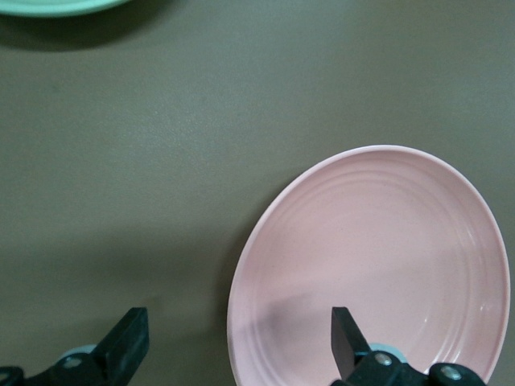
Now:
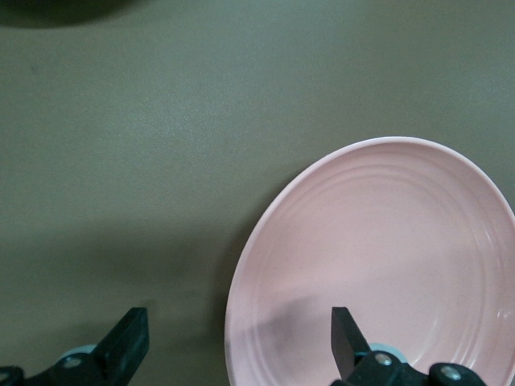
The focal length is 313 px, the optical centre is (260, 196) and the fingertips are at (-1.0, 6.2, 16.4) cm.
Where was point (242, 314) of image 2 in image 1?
[243, 310]
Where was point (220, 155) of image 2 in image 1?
[222, 163]
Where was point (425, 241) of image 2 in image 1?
[413, 241]
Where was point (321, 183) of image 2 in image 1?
[315, 188]
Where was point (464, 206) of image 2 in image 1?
[449, 208]
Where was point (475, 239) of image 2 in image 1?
[459, 238]
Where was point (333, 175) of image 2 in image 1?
[326, 181]
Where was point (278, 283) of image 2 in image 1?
[276, 280]
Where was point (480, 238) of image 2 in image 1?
[464, 238]
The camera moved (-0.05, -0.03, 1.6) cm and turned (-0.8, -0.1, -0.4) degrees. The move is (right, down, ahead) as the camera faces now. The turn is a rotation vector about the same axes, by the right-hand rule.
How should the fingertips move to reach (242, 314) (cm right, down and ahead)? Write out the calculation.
In image 1: (243, 310)
Lens distortion: small
With the camera's turn undone = (243, 310) rotated by (0.8, 0.1, 0.4) degrees = (243, 305)
Parallax in y = 305 - 314 = -9 px, too small to triangulate
Depth by eye ≈ 15.9 cm
Right of the camera = (x - centre x) × depth / focal length = (242 - 260) × 15.9 / 313 = -0.9 cm
Down from the camera = (y - centre y) × depth / focal length = (314 - 196) × 15.9 / 313 = 6.0 cm
From the fingertips = (right, down, depth) - fingertips = (-0.9, 6.0, 15.9) - (-1.0, 6.2, 16.4) = (0.1, -0.2, -0.5) cm
Would closing now pinch that exact spot? yes
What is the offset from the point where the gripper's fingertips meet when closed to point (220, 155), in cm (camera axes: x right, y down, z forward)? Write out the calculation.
In image 1: (222, 163)
Lens distortion: small
With the camera's turn undone = (222, 163) rotated by (0.8, 0.1, 0.4) degrees = (223, 158)
Parallax in x = 223 - 220 = 3 px, too small to triangulate
Depth by eye ≈ 17.0 cm
Right of the camera = (x - centre x) × depth / focal length = (220 - 260) × 17.0 / 313 = -2.2 cm
Down from the camera = (y - centre y) × depth / focal length = (155 - 196) × 17.0 / 313 = -2.2 cm
From the fingertips = (right, down, depth) - fingertips = (-2.2, -2.2, 17.0) - (-1.0, 6.2, 16.4) = (-1.2, -8.4, 0.6) cm
Would closing now pinch that exact spot? no
